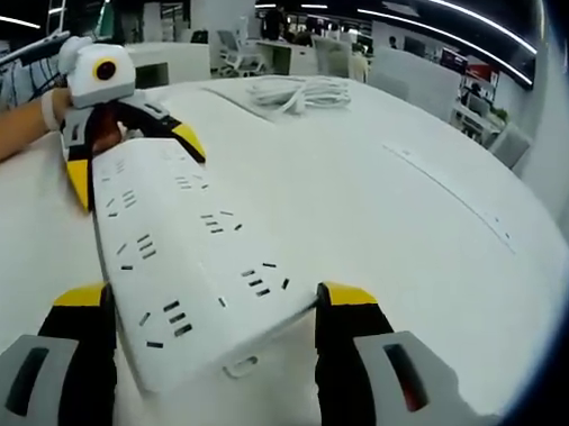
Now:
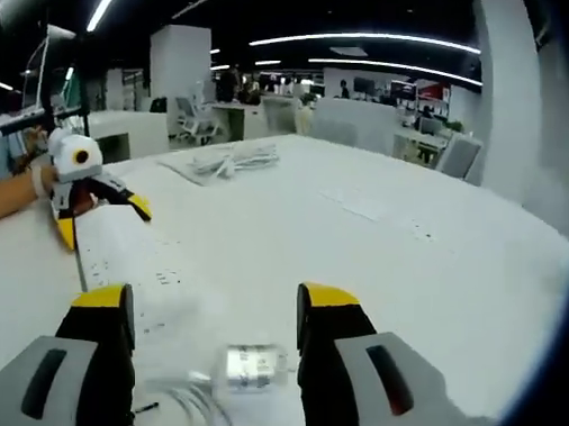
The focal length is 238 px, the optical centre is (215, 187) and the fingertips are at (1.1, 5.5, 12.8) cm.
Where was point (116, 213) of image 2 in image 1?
[153, 149]
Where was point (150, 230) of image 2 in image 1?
[201, 173]
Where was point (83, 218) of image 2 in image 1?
[105, 157]
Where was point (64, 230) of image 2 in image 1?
[75, 177]
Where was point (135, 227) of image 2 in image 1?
[180, 169]
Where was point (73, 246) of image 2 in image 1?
[87, 198]
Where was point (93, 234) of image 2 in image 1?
[119, 179]
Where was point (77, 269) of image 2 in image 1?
[92, 226]
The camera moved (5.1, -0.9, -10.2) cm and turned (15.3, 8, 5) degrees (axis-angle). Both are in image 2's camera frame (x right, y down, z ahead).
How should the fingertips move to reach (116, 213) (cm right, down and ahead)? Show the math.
In image 1: (153, 149)
Lens distortion: small
Corrected for the turn = (153, 149) rotated by (-15.3, -8, -5) degrees = (116, 220)
Shift in y = 220 − 213 = 7 px, too small to triangulate
Depth by eye ≈ 30.8 cm
Right of the camera ≈ -13.7 cm
Down from the camera ≈ 3.6 cm
From the fingertips = (right, down, depth) − fingertips = (-13.7, 3.6, 30.8) − (1.1, 5.5, 12.8) = (-14.8, -1.9, 18.0) cm
Would closing now pinch that exact spot? no
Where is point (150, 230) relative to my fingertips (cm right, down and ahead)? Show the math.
In image 1: (201, 173)
Lens distortion: too large to triangulate
Depth by eye ≈ 28.2 cm
Right of the camera ≈ -8.1 cm
Down from the camera ≈ 5.4 cm
From the fingertips = (right, down, depth) − fingertips = (-8.1, 5.4, 28.2) − (1.1, 5.5, 12.8) = (-9.2, -0.1, 15.4) cm
Would closing now pinch that exact spot? no
